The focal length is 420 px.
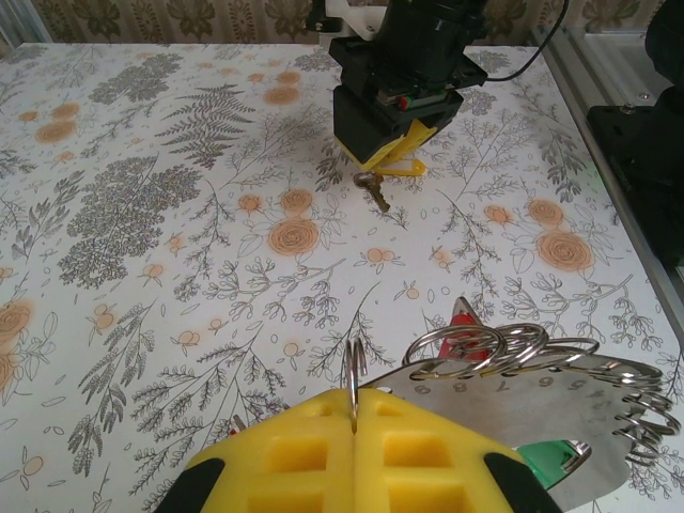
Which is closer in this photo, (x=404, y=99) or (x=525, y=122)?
(x=404, y=99)

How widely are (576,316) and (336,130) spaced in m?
0.215

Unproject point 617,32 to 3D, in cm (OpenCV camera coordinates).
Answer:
(35.5, -29.4, 53.9)

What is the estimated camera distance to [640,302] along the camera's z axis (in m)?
0.274

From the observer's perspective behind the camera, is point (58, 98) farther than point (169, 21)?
No

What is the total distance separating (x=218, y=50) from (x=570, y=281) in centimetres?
50.5

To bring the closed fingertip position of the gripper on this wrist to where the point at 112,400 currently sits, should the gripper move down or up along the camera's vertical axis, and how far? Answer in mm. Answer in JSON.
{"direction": "down", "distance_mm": 50}

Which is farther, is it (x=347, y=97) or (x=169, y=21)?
(x=169, y=21)

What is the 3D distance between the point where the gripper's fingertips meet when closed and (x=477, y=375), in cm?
3.3

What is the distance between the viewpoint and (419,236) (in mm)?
320

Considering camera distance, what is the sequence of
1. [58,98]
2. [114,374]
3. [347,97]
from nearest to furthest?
1. [114,374]
2. [347,97]
3. [58,98]

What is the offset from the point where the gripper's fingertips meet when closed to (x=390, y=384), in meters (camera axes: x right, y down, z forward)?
(0.010, -0.002, 0.013)

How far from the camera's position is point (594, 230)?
31.8cm

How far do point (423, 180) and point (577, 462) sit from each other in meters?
0.263

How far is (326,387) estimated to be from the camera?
0.244m

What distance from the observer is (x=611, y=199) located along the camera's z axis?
343 mm

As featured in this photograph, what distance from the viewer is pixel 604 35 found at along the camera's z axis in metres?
0.531

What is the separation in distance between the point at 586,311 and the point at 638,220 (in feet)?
0.358

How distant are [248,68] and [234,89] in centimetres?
4.9

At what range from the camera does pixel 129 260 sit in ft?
1.028

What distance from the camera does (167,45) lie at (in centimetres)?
56.4

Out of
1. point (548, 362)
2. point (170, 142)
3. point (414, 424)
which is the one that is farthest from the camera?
point (170, 142)

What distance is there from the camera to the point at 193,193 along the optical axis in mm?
360

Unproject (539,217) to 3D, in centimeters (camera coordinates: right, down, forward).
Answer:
(15.3, -3.1, 32.8)

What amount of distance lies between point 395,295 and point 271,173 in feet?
0.553

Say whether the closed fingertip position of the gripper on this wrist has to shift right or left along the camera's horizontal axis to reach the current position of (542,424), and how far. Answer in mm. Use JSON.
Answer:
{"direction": "right", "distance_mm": 55}

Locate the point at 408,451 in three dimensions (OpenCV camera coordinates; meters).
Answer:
(0.011, 0.034, 0.073)
